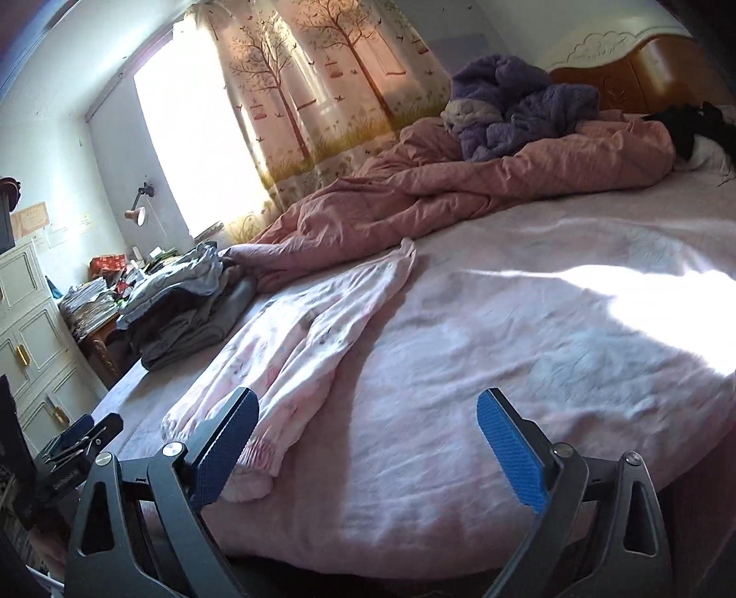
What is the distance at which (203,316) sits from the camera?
1.628 feet

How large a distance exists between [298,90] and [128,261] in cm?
153.5

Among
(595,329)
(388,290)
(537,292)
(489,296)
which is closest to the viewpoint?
(595,329)

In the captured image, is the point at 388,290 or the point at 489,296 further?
the point at 388,290

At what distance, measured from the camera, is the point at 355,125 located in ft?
3.840

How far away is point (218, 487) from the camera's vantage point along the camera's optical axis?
0.066 m

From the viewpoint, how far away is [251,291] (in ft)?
2.193

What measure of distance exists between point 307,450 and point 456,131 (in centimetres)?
81.1

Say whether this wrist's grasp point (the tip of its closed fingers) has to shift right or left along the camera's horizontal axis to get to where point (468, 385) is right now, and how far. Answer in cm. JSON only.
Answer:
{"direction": "right", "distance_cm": 5.9}

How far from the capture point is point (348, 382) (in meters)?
0.208

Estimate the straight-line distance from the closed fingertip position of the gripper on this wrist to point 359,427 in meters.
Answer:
0.053

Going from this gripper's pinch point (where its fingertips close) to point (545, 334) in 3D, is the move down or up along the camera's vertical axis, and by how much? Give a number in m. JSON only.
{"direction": "up", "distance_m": 0.021}

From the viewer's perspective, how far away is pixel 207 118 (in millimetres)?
1185

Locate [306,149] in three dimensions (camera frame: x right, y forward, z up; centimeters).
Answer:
(-32.9, 131.0, 85.8)

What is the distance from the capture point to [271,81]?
1.159 m

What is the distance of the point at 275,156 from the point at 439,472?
1578 mm

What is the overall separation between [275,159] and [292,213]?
50.0cm

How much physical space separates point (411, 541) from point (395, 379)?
109mm

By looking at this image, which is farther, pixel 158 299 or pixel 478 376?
pixel 158 299

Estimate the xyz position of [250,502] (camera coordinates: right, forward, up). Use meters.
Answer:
(-0.078, 0.143, -0.127)

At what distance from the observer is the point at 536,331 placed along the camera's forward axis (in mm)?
164

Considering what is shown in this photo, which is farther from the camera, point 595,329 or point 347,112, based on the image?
point 347,112

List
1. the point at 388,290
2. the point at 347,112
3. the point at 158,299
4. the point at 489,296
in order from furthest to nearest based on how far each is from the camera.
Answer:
the point at 347,112 → the point at 158,299 → the point at 388,290 → the point at 489,296

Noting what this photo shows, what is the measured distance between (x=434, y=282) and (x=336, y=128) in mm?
1275

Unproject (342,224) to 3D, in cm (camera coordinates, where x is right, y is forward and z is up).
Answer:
(-5.3, 56.4, 17.8)

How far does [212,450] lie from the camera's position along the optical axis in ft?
0.224

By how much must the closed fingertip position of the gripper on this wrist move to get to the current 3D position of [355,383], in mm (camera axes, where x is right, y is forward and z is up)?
(-11, 74, -17)
